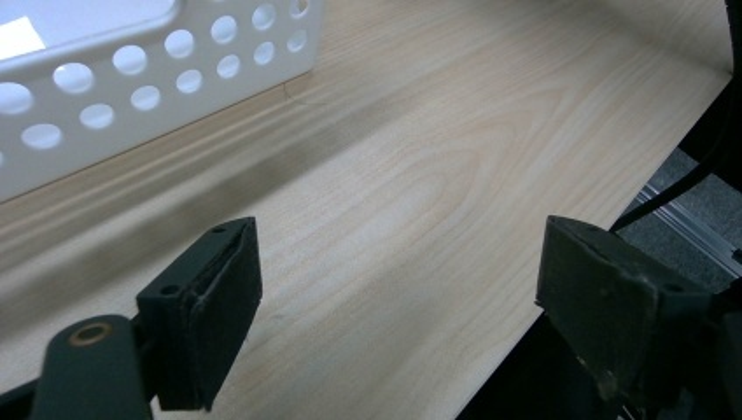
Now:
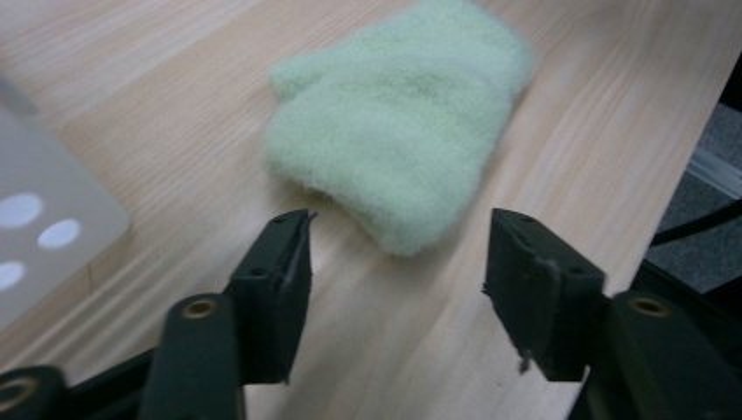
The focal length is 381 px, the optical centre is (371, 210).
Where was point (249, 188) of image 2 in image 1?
[389, 67]
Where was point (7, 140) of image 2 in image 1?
out of view
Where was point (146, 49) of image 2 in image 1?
out of view
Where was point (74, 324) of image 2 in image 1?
[275, 113]
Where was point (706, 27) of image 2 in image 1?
[715, 48]
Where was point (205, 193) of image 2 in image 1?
[360, 63]
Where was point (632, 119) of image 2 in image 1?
[656, 91]
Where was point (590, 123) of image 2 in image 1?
[626, 86]
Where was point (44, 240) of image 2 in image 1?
[291, 39]
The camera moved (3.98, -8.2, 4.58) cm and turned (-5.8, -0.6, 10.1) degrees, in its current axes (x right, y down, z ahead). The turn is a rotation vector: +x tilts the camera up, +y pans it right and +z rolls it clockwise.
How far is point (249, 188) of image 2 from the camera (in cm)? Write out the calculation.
Match in image 1: (389, 67)
Lens distortion: small
Corrected for the turn = (389, 67) rotated by (5.8, 0.6, -10.1) degrees = (364, 20)
Disparity in y = 20 - 188 = -168 px
Pixels from centre = 20 - 210 = -190 px
Depth = (focal length * move down - pixels from centre * move ahead) / disparity = (381 * (-8.2) - (-190) * 4.58) / (-168) = (-3124.2 - (-870.2)) / (-168) = -2254 / (-168) = 13.4 cm
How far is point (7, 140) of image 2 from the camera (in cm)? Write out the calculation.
Match in image 1: out of view, so can't triangulate
Estimated depth: about 7.2 cm
